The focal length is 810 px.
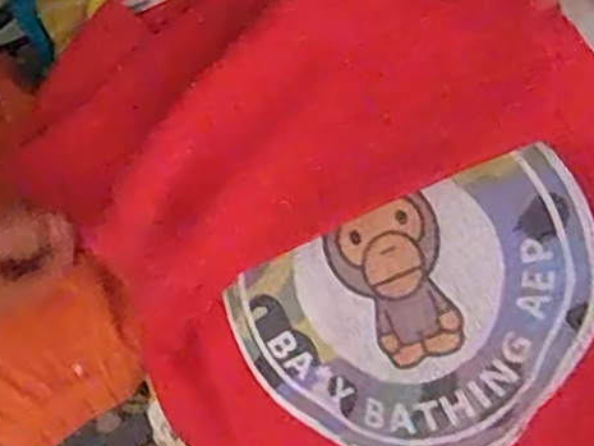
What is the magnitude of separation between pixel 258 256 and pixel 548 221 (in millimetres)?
159

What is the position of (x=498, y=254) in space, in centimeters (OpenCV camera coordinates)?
(10.2, 1.6, 41.1)

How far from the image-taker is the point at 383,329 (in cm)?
43.8

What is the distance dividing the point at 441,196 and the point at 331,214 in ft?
0.209

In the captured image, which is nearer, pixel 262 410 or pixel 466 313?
pixel 466 313

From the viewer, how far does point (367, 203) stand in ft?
1.441

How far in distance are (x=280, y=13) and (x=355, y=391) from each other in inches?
8.17

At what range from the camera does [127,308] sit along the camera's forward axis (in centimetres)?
50.0

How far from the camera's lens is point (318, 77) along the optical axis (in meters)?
0.424

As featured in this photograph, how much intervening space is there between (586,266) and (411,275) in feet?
0.288

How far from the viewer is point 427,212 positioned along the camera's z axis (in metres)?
0.419

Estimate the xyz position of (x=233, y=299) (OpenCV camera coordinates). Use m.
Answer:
(-0.037, 0.044, 0.471)

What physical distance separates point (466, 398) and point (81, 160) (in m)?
0.261

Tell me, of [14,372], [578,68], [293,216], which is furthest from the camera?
[14,372]

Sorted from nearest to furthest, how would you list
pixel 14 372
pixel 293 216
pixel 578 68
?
1. pixel 578 68
2. pixel 293 216
3. pixel 14 372

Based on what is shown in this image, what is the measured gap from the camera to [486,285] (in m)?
0.413

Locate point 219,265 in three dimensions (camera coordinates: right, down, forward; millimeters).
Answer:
(-45, 24, 469)

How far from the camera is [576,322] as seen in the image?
414 millimetres

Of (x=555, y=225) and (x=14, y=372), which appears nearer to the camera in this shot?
(x=555, y=225)

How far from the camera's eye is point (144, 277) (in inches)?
19.20

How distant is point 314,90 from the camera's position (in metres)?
0.427
